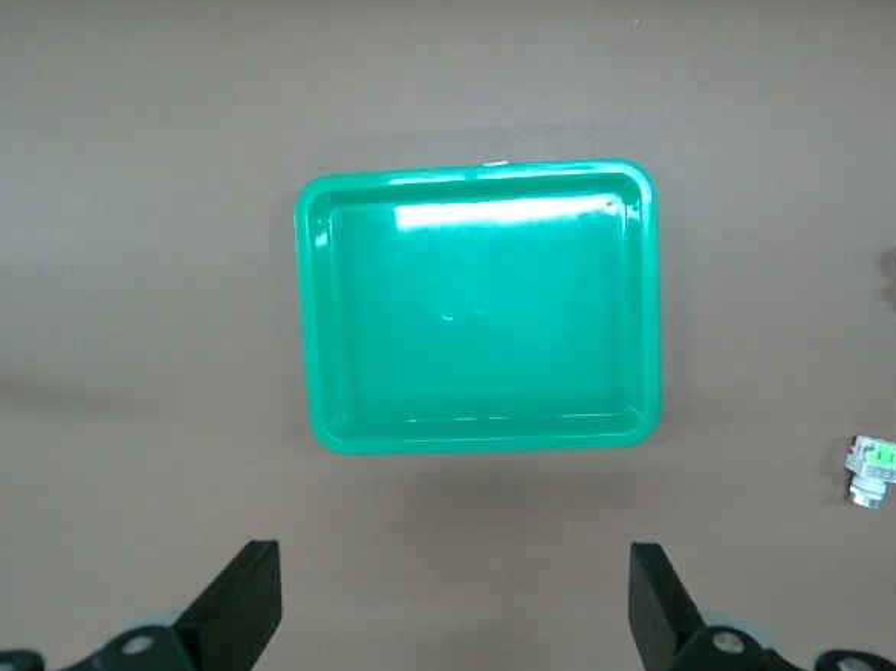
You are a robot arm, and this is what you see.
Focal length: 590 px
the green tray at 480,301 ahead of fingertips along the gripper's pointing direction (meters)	0.418
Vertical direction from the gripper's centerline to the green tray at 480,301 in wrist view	up
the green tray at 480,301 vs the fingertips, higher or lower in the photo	higher
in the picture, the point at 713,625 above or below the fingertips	below
